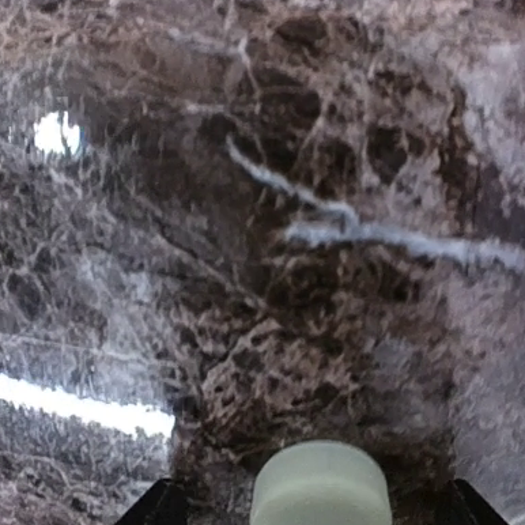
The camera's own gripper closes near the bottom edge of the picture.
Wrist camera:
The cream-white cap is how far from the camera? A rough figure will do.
8 cm
